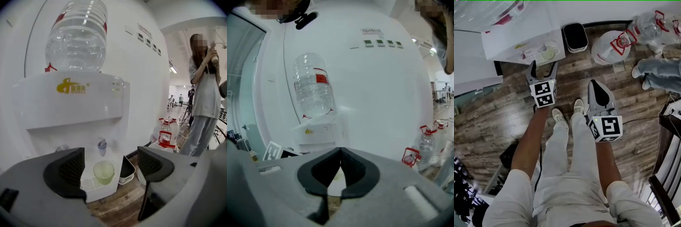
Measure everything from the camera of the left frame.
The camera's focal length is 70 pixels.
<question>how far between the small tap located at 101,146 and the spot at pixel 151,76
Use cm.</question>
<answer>85.8 cm.</answer>
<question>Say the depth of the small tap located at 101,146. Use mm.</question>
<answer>161 mm.</answer>
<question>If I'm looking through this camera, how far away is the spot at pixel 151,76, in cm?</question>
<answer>65.5 cm.</answer>
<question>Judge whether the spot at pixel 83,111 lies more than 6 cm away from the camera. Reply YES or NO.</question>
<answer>YES.</answer>
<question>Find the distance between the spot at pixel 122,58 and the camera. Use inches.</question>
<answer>17.5 in.</answer>
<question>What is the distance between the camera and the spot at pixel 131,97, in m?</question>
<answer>0.579 m.</answer>
